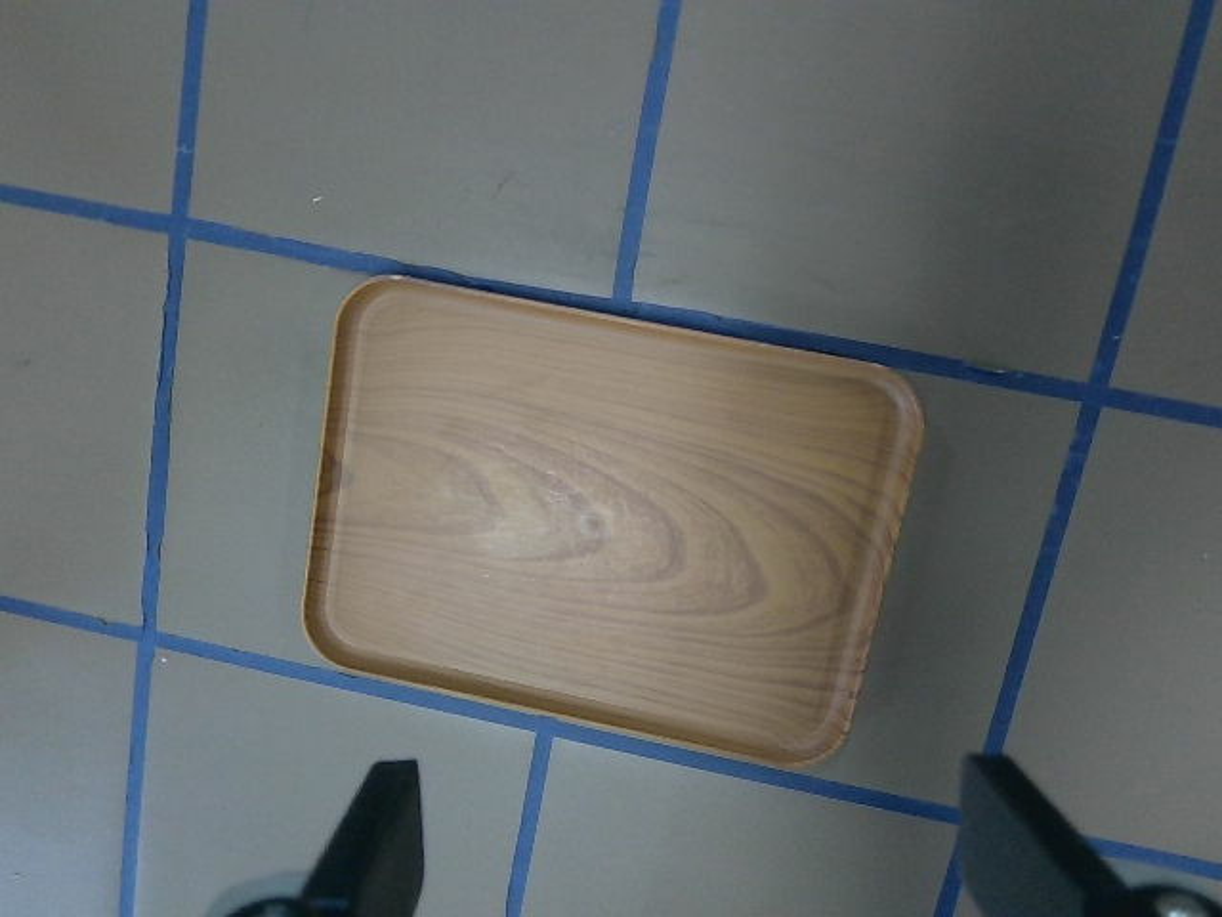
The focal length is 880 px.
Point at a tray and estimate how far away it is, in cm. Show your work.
Location: (617, 524)
Endpoints: (321, 470), (884, 575)
Size in pixels = sqrt((884 - 321)^2 + (575 - 470)^2) = 573 px
Physical size ≈ 30.8 cm
Depth = focal length * physical size / size in pixels = 880 * 30.8 / 573 = 47.3 cm
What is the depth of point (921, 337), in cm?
44.3
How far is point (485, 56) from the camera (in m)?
0.442
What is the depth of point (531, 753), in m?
0.507
